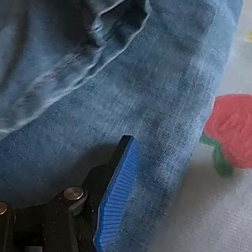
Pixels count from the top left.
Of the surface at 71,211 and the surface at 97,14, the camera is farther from the surface at 97,14.
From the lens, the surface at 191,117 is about 0.133 metres away.
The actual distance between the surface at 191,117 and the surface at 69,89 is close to 0.066 metres.
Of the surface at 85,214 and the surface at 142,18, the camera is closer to the surface at 85,214.
